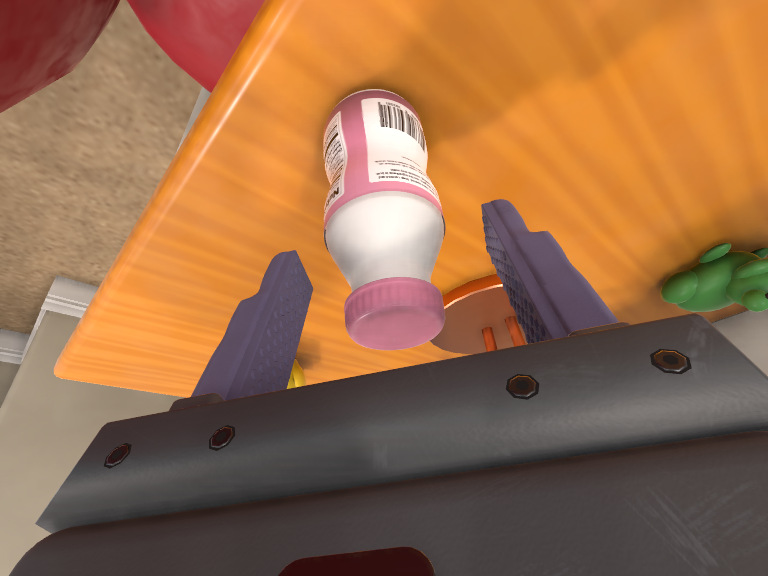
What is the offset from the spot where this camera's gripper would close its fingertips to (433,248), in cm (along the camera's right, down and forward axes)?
(1.5, 0.2, -1.7)

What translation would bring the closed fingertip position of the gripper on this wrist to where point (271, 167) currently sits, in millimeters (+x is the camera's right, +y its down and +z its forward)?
(-61, -47, 47)

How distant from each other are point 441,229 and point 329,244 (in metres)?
0.04

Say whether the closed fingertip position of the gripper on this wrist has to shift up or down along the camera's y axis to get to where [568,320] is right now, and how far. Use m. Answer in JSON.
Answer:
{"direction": "down", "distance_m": 0.023}

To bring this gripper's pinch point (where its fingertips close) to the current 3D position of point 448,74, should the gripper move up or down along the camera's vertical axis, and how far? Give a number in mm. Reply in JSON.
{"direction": "up", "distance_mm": 78}

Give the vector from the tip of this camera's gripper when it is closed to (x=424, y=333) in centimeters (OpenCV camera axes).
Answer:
(1.1, 3.1, -2.3)

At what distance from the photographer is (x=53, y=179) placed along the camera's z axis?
1.07 m

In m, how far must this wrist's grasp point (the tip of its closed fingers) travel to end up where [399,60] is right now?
0.08

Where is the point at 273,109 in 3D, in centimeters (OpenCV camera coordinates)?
(-5.0, -8.1, 17.3)

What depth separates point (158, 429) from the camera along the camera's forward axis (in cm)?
7.1

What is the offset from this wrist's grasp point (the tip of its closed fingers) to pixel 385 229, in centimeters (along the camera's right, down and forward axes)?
(-0.2, -0.4, -2.5)

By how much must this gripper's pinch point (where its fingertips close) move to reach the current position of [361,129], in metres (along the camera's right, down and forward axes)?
(-0.012, -0.048, 0.000)

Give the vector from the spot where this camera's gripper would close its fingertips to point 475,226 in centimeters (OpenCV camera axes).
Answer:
(5.7, -2.5, 9.8)

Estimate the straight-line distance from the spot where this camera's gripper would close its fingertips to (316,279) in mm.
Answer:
142

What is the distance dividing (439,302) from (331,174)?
75mm

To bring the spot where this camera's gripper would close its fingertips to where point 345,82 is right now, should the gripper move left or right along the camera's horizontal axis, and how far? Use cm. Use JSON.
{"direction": "left", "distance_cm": 2.0}

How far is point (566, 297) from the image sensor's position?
88mm

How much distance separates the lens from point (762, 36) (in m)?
0.17

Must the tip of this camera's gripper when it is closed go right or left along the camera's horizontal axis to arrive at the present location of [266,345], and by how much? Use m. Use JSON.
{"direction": "left", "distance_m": 0.037}

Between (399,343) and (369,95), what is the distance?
105mm
